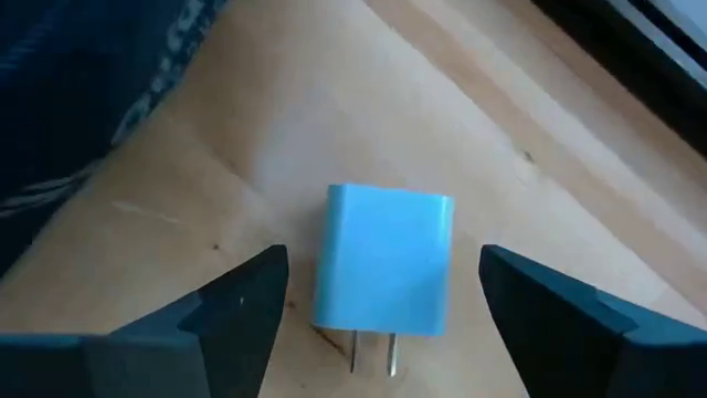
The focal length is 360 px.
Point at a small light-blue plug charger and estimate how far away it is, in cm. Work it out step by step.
Pixel: (386, 271)
Edges: (314, 275), (448, 286)
Span in pixels = sqrt((448 - 314)^2 + (286 - 275)^2) = 134 px
Actual span ≈ 3.9 cm
Depth = focal length * actual span / span in pixels = 360 * 3.9 / 134 = 10.5 cm
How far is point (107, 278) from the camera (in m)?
0.124
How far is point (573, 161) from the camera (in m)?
0.145
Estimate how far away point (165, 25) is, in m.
0.080
